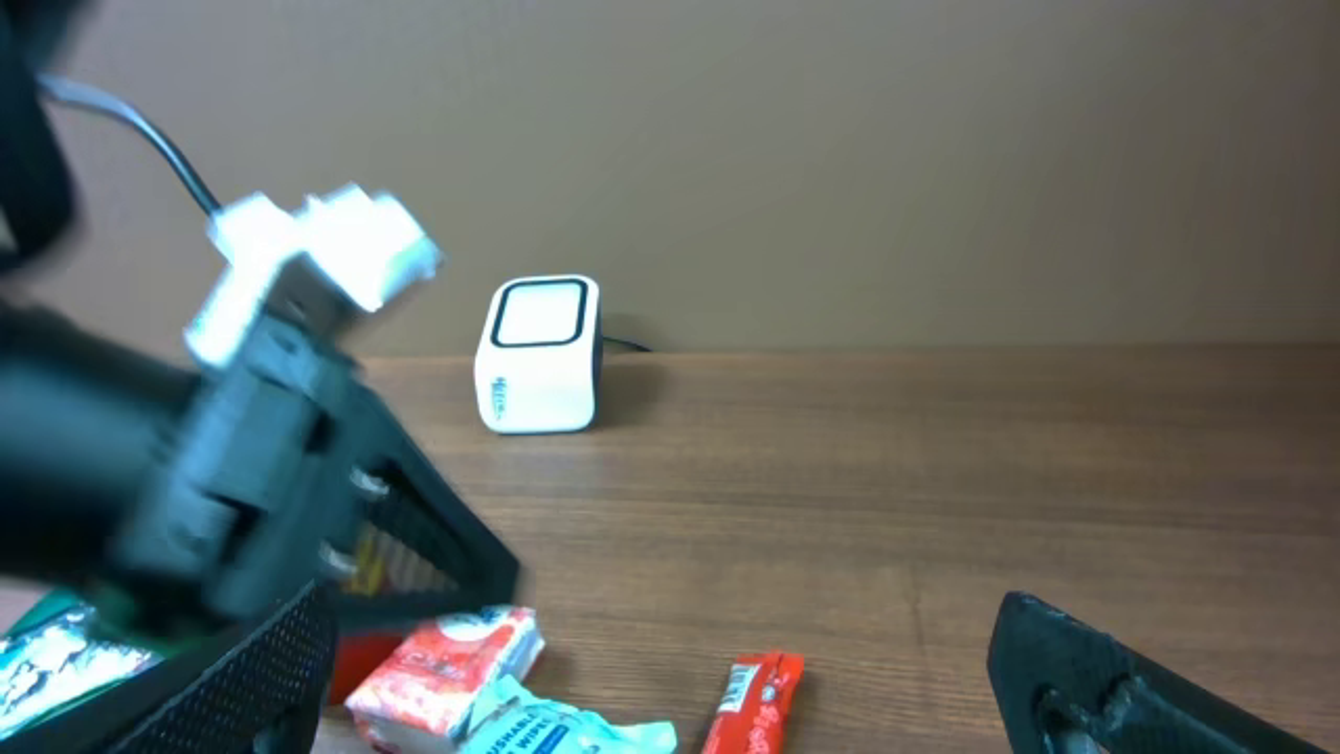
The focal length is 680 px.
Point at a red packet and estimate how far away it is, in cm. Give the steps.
Pixel: (750, 713)
Edges: (723, 696), (786, 713)
Apparent span = sqrt((786 - 723)**2 + (713 - 696)**2) = 65 px
Physical span ~ 2.6 cm
Depth = focal length * physical span / apparent span = 680 * 2.6 / 65 = 27.2 cm
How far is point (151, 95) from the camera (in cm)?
58.9
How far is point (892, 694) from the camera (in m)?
0.29
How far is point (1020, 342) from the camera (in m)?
0.59
